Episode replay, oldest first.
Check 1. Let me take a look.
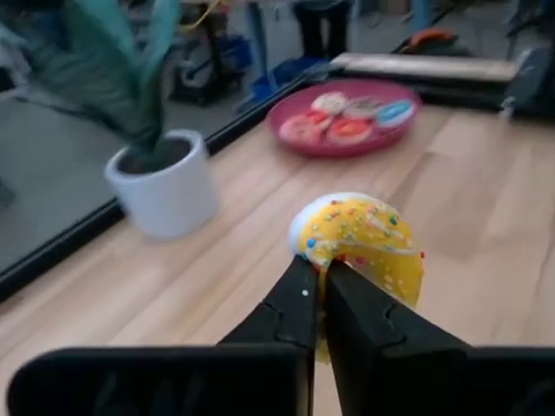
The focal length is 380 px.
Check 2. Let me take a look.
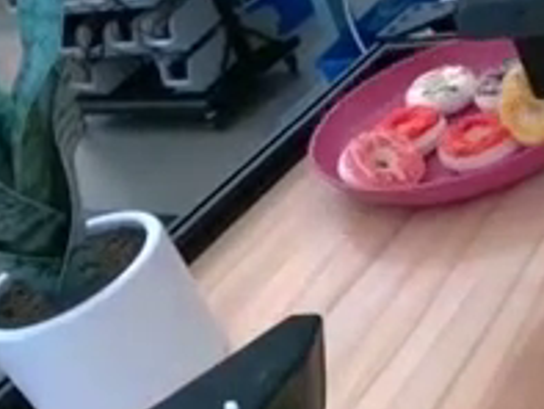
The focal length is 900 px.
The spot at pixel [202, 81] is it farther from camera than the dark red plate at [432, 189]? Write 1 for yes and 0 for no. 1
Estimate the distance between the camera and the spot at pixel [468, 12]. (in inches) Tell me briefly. Roughly 14.7 inches.
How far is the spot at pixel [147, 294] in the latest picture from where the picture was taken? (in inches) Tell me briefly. Depth: 16.8 inches.
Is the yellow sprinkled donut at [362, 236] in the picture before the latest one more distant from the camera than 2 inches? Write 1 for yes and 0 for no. 1
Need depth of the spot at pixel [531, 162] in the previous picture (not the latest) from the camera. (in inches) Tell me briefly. Around 15.1 inches.
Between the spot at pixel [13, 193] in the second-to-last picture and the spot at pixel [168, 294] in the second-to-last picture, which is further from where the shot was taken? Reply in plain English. The spot at pixel [13, 193] in the second-to-last picture, I'd say.
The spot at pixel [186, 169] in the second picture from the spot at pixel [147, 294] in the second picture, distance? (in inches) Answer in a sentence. It's about 110.8 inches.
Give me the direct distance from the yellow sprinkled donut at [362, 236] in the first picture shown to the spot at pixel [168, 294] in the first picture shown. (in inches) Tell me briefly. Approximately 10.2 inches.
